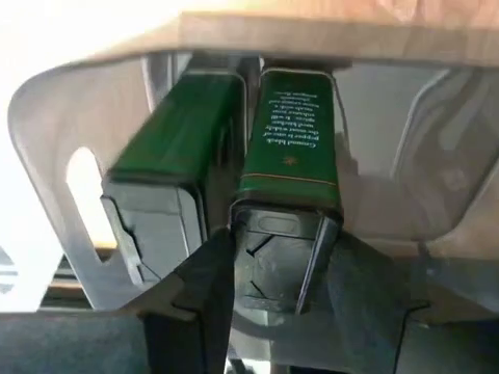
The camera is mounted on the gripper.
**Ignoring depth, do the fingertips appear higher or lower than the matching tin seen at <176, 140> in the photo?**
lower

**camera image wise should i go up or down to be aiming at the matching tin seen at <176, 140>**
up

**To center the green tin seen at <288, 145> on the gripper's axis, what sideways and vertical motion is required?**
right: 0.3 centimetres and up: 3.3 centimetres

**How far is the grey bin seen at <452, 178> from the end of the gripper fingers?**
12.3 centimetres

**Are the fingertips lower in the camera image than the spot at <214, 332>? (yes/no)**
no

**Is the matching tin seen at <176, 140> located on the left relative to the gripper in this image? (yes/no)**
yes

